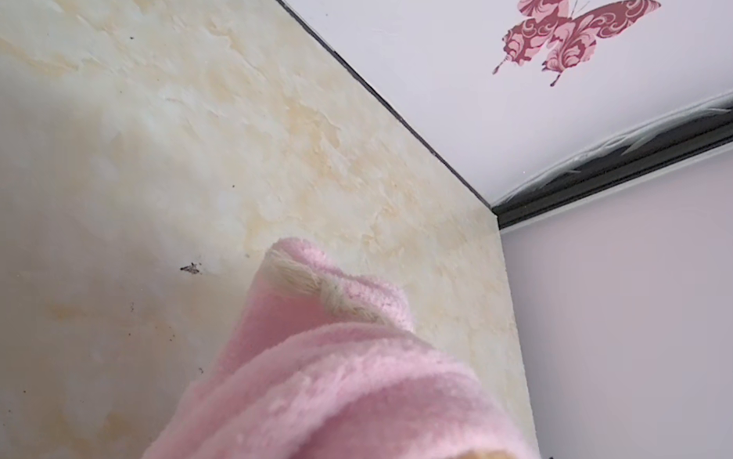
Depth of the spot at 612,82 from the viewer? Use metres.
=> 0.750 m from the camera.
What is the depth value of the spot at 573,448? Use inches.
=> Maybe 29.3 in.
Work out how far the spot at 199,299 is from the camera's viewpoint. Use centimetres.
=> Close to 32.1 cm.
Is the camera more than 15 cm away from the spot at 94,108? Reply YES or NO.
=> YES
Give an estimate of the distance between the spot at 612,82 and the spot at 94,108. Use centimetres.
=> Just about 67.5 cm.
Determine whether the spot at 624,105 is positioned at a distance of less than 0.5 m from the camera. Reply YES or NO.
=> NO
